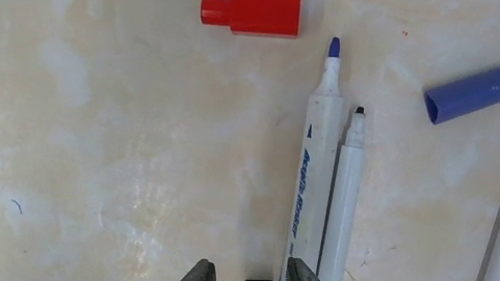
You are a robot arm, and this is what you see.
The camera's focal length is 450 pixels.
- Which edge should a side-to-side scan start from, right or left, if the purple-blue cap located at (463,96) is meant to come after the white marker located at (322,130)?
a) left
b) right
- a
- If you stuck a marker halfway between the white marker located at (322,130) and the purple-blue cap located at (463,96), which side of the marker would the white marker located at (322,130) be on, right or left?
a) left
b) right
- a
- Suppose the image is rotated 180 degrees. Which of the red cap located at (261,13) or the purple-blue cap located at (463,96) would end up nearer the bottom edge?
a) the red cap
b) the purple-blue cap
- a
